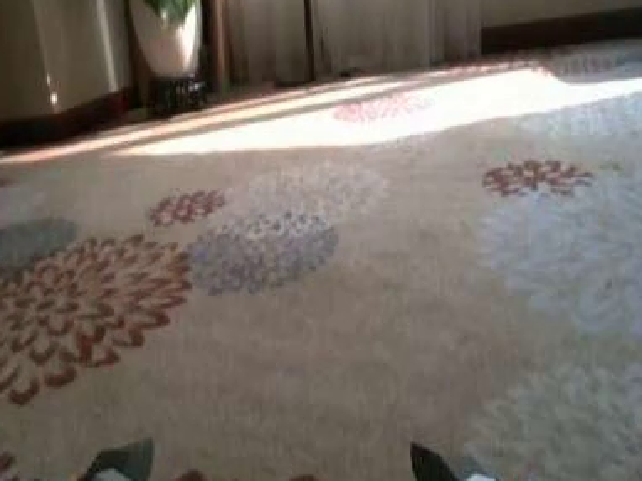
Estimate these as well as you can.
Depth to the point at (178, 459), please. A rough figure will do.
About 58 cm from the camera.
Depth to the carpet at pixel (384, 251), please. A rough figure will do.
About 96 cm from the camera.
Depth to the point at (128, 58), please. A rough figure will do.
About 280 cm from the camera.
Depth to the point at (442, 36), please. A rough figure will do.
About 261 cm from the camera.
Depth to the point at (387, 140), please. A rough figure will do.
About 157 cm from the camera.
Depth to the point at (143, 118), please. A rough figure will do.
About 248 cm from the camera.
